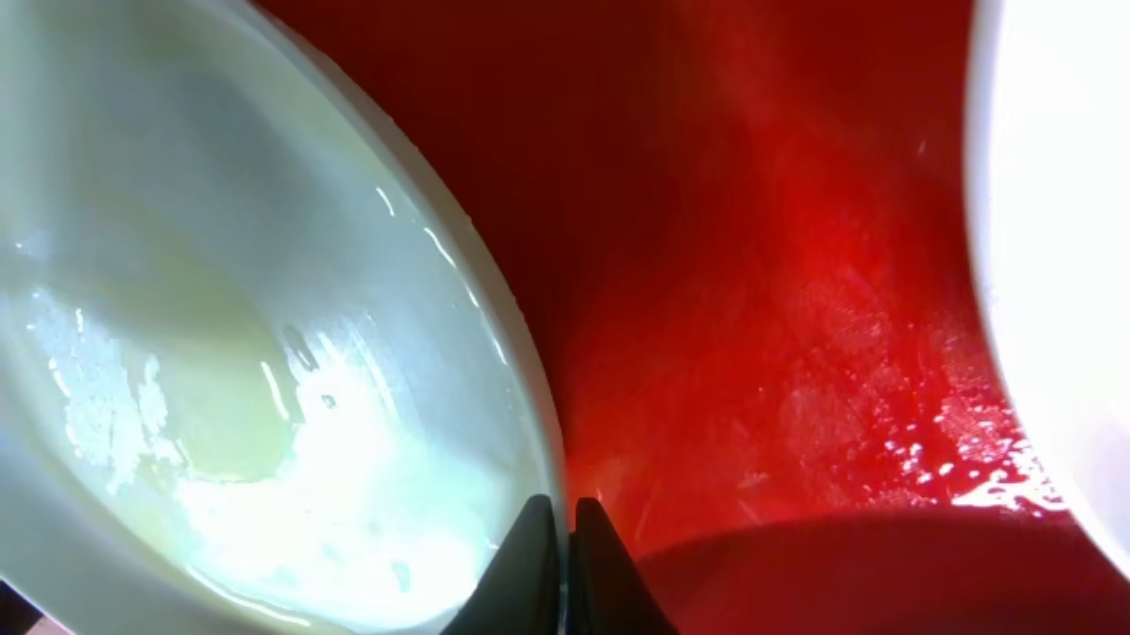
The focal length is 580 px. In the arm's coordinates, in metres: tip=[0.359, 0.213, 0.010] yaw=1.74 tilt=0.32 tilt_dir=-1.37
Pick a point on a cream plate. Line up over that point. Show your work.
Cream plate: pixel (1069, 265)
Spot straight below the gripper: (585, 464)
Offset right in the image ≈ 0.058 m
Offset up in the image ≈ 0.050 m
Image right, in the arm's axes = (cos(yaw), sin(yaw)) = (cos(1.74), sin(1.74)) = (-0.168, 0.986)
Image up, in the arm's axes = (-sin(yaw), cos(yaw)) = (-0.986, -0.168)
Move = offset right × image right + offset up × image up = 0.058 × (-0.168, 0.986) + 0.050 × (-0.986, -0.168) = (-0.059, 0.049) m
New position = tip + move = (0.359, 0.213) + (-0.059, 0.049) = (0.300, 0.262) m
Distance to move = √((-0.059)² + 0.049²) = 0.077 m
Already lined up (within 0.02 m)? 0.077 ≥ 0.02, so no
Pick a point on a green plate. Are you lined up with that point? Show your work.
Green plate: pixel (265, 353)
Spot straight below the gripper: (585, 464)
Offset right in the image ≈ -0.068 m
Offset up in the image ≈ 0.015 m
Image right, in the arm's axes = (cos(yaw), sin(yaw)) = (cos(1.74), sin(1.74)) = (-0.168, 0.986)
Image up, in the arm's axes = (-sin(yaw), cos(yaw)) = (-0.986, -0.168)
Move = offset right × image right + offset up × image up = -0.068 × (-0.168, 0.986) + 0.015 × (-0.986, -0.168) = (-0.003, -0.070) m
New position = tip + move = (0.359, 0.213) + (-0.003, -0.070) = (0.356, 0.143) m
Distance to move = √((-0.003)² + (-0.070)²) = 0.070 m
Lined up (within 0.02 m)? 0.070 ≥ 0.02, so no
